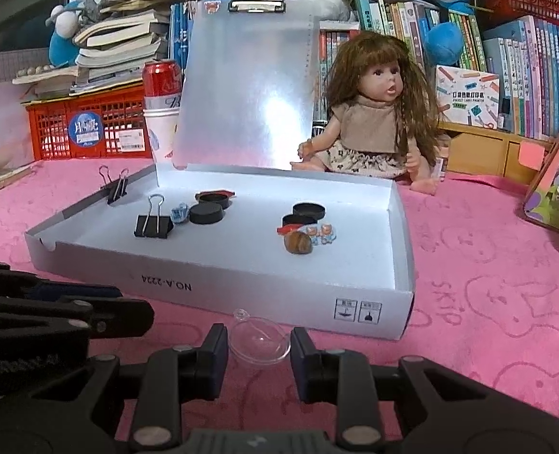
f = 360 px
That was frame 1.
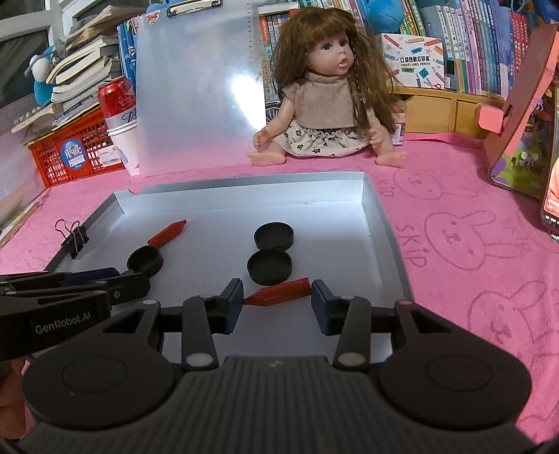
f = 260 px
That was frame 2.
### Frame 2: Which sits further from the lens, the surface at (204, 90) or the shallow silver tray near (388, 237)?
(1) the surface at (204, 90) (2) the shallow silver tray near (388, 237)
(1)

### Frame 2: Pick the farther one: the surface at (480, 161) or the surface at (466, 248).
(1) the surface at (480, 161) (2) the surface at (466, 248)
(1)

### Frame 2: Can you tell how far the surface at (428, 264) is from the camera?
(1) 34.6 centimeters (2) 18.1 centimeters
(2)

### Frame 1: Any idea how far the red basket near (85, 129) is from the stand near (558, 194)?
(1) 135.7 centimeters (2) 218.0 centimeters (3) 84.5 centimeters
(3)

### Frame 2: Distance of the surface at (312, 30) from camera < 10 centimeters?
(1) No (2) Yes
(1)

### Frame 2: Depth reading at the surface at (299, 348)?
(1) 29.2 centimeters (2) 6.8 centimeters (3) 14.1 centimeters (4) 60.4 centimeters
(3)

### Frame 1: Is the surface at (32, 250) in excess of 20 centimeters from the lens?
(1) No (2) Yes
(2)

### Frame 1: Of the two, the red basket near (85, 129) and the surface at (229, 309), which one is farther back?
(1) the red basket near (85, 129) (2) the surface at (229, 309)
(1)

